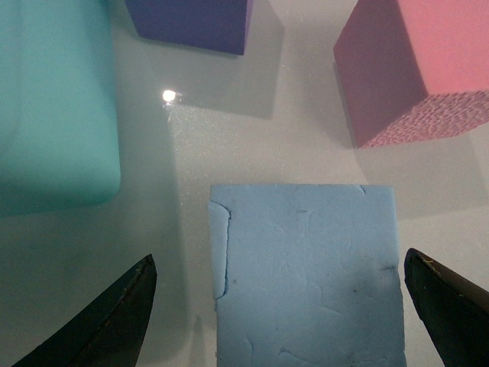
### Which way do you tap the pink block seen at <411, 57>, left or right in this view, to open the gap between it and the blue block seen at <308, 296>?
right

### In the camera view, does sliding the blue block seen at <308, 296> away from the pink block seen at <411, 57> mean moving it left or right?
left

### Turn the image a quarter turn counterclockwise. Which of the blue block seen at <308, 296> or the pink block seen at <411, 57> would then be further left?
the pink block

